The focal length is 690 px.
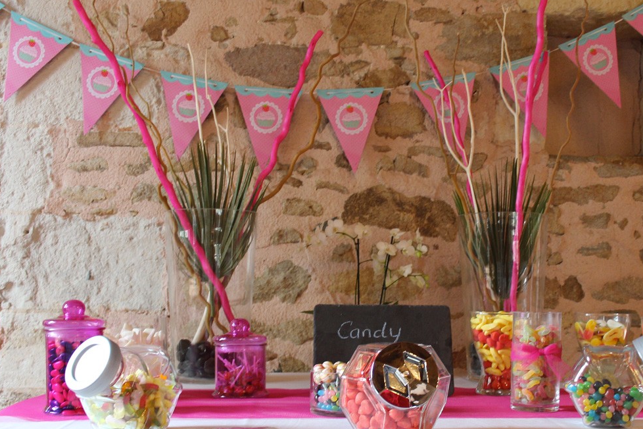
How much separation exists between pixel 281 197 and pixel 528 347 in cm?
113

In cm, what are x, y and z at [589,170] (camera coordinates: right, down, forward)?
(88, -15, 222)

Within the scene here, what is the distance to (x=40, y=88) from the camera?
2.31 metres

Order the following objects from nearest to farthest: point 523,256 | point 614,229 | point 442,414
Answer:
1. point 442,414
2. point 523,256
3. point 614,229

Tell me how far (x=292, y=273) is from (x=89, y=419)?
1.08 m

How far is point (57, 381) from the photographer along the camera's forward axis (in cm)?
135

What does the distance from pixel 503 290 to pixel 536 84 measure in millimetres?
573

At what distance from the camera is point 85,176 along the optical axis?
2.28 meters

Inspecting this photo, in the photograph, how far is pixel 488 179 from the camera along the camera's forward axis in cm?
224

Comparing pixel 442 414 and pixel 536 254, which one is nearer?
pixel 442 414

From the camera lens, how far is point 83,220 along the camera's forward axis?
226 centimetres

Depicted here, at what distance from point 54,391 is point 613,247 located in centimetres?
171

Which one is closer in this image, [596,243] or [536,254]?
[536,254]

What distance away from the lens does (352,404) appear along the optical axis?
111 cm

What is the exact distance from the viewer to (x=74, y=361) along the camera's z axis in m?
1.17

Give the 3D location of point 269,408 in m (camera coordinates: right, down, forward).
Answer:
(-0.10, 0.39, 1.38)

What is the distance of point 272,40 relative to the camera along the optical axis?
2.32 meters

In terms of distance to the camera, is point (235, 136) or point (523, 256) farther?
point (235, 136)

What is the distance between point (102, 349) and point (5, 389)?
1.30m

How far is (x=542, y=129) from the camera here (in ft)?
7.28

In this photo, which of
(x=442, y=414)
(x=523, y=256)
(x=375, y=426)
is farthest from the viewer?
(x=523, y=256)

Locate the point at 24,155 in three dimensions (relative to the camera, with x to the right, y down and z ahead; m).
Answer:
(-0.93, -0.18, 2.29)

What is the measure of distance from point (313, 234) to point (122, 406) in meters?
1.15
